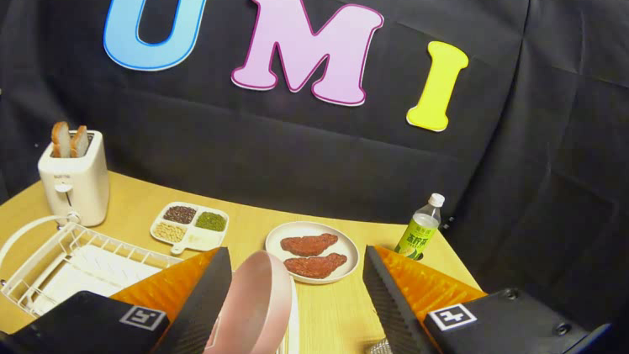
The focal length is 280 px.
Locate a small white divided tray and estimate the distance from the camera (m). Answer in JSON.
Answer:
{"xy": [190, 225], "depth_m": 0.526}

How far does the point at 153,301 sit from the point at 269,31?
0.638 m

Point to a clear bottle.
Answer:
[420, 229]

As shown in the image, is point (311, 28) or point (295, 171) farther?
point (295, 171)

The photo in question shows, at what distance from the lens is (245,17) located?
51.7 centimetres

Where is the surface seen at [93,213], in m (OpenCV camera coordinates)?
(-0.433, 0.106, 0.414)

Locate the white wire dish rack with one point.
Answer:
[64,259]

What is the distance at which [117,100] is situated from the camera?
0.555 m

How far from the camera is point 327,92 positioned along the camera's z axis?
642 millimetres

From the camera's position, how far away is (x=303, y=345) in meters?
0.338

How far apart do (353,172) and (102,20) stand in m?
0.851

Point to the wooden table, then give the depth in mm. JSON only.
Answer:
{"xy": [338, 331], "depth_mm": 373}

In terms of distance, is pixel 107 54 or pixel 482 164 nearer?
pixel 107 54

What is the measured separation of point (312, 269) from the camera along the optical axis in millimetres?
488

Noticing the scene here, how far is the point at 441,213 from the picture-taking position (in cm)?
94.1

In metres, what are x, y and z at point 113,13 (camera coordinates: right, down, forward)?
(-0.511, -0.451, 0.429)

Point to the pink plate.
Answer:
(250, 327)

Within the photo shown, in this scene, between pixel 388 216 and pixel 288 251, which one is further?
pixel 388 216

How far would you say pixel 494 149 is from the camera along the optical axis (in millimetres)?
836

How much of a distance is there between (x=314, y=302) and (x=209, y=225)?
27.9 cm

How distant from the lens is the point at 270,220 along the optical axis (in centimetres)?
63.2

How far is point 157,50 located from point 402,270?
2.262 ft
